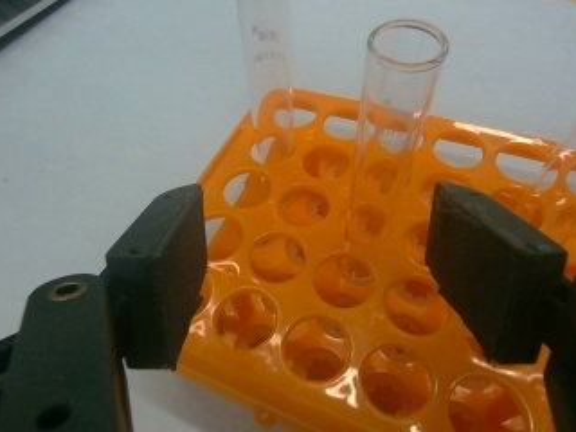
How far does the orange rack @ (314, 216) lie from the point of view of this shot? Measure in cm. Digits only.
13.9

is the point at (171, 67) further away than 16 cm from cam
yes

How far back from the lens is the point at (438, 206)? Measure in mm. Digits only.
89

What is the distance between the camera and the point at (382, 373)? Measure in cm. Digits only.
10.4

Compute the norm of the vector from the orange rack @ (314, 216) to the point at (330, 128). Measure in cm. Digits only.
4.9

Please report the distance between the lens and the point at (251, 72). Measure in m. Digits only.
0.127

